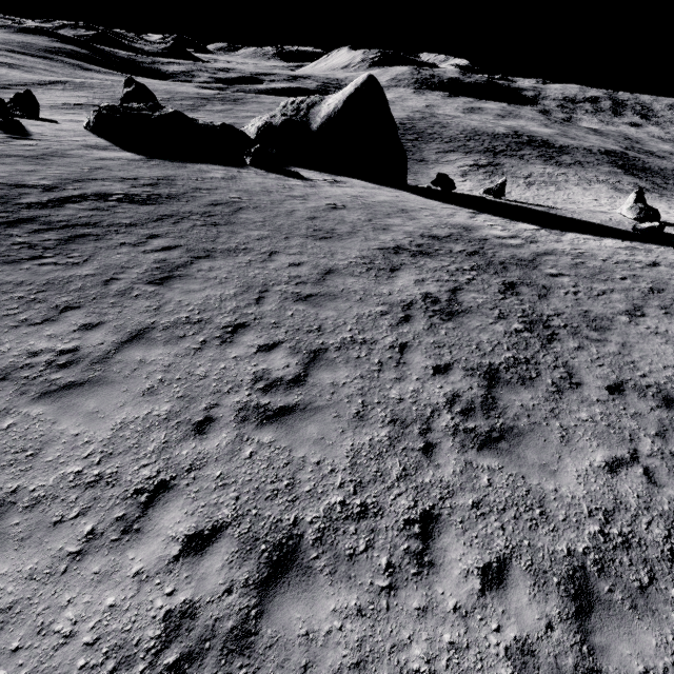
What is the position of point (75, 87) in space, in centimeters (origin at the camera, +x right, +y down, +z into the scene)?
(-4647, -4423, 5984)

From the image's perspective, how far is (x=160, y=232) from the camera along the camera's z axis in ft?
38.4

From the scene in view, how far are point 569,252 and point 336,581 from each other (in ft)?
52.2

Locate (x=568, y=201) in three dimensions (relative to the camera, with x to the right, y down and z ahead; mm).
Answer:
(25380, -14858, 37000)

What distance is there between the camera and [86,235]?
1099 centimetres

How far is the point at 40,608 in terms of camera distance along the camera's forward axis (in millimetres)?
3967

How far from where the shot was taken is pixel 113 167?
633 inches

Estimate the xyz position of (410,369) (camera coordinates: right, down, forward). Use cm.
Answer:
(170, 74, 781)

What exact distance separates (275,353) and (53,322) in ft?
17.0

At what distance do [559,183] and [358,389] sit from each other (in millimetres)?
54787

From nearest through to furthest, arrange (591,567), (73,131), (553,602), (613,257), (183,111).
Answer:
(553,602)
(591,567)
(613,257)
(73,131)
(183,111)

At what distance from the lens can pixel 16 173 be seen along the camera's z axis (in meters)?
14.0

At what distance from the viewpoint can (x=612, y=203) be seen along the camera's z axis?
122 feet

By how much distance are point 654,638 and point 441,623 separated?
9.10 feet

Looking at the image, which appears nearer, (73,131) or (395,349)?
(395,349)

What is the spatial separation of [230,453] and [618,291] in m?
13.9

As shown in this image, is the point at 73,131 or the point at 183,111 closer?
the point at 73,131

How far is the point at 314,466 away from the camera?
571cm

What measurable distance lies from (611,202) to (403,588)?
48.4 meters

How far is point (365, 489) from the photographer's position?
5.48 meters

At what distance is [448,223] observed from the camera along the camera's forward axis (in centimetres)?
1641

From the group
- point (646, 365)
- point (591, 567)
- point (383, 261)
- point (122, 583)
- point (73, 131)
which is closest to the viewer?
point (122, 583)
